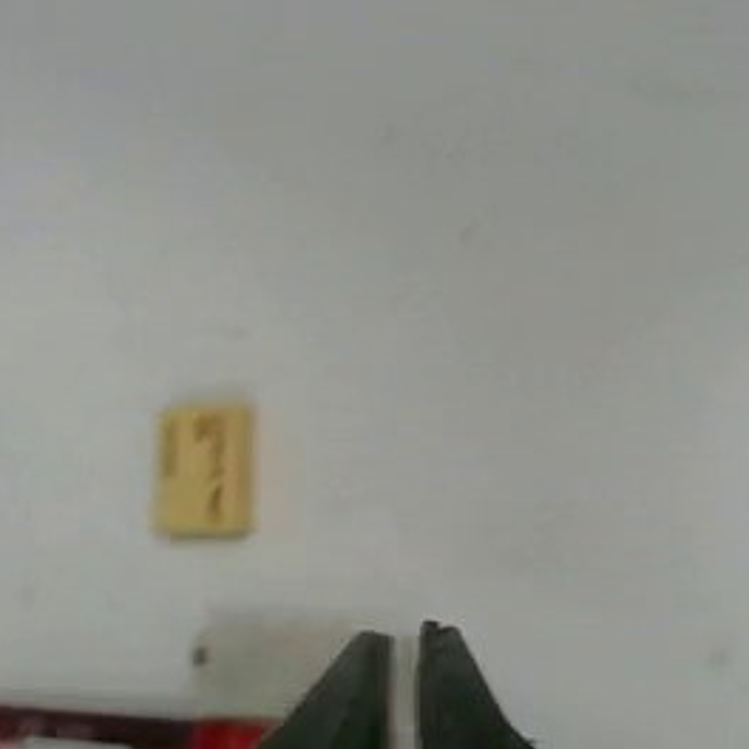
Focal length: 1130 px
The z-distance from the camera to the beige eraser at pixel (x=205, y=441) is 27.8 centimeters.
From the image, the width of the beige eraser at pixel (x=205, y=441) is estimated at 2.5 centimeters.
